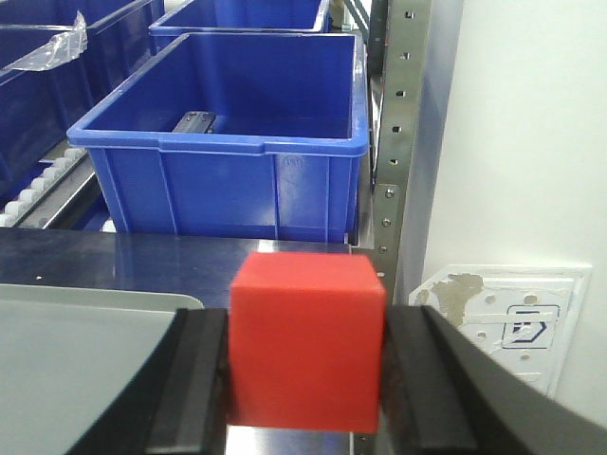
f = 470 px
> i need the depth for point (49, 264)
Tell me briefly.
The depth is 53.2 centimeters.
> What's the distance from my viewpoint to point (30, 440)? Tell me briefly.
Its depth is about 33.5 centimeters.
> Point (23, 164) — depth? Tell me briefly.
I'd say 77.3 centimeters.
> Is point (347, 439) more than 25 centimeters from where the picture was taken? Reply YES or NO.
YES.
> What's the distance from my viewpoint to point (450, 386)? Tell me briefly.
Around 8.6 centimeters.
